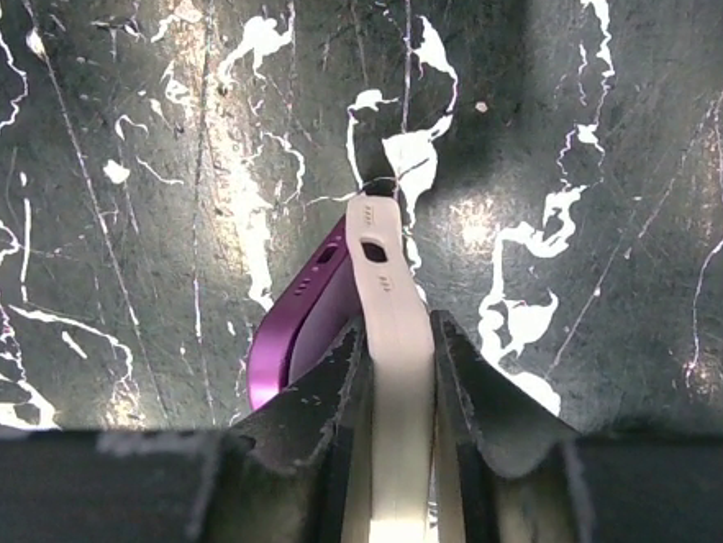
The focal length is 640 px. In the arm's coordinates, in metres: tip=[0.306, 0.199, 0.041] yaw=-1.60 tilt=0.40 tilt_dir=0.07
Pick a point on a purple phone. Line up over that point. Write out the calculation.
Purple phone: pixel (307, 317)
Where the gripper would land: (402, 325)
Offset right in the picture ≈ -0.017 m
Offset up in the picture ≈ 0.013 m
Picture right, in the arm's axes = (cos(yaw), sin(yaw)) = (cos(-1.60), sin(-1.60)) = (-0.029, -1.000)
Picture up, in the arm's axes = (-sin(yaw), cos(yaw)) = (1.000, -0.029)
Move = offset right × picture right + offset up × picture up = -0.017 × (-0.029, -1.000) + 0.013 × (1.000, -0.029) = (0.013, 0.017) m
Target = tip + move = (0.306, 0.199) + (0.013, 0.017) = (0.319, 0.216) m
Distance to move = √(0.013² + 0.017²) = 0.021 m
Lined up before the move (within 0.02 m)? 0.021 ≥ 0.02, so no
